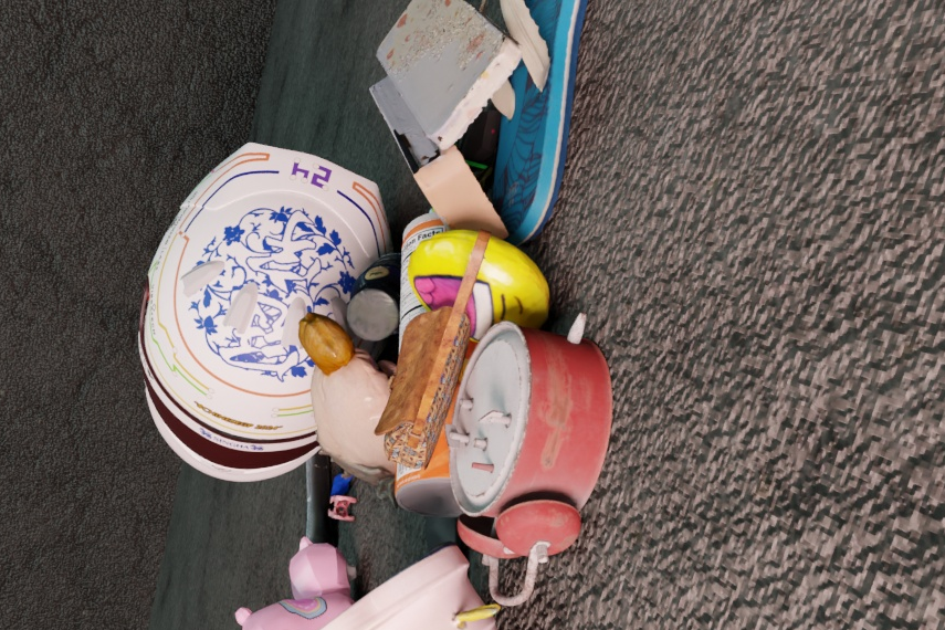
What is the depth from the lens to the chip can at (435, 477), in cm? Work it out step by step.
Edge pixels: (423, 214), (427, 516)
True size across the view ≈ 20.9 cm
Apparent size = √((427 − 423)² + (516 − 214)²) = 302 px
Focal length ≈ 1010 px
Distance from the camera = focal length × true size / apparent size = 1010 × 20.9 / 302 = 69.9 cm
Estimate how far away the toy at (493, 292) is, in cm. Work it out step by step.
Edge pixels: (418, 245), (544, 322)
True size across the view ≈ 9.1 cm
Apparent size = √((544 − 418)² + (322 − 245)²) = 148 px
Distance from the camera = focal length × true size / apparent size = 1010 × 9.1 / 148 = 62.1 cm
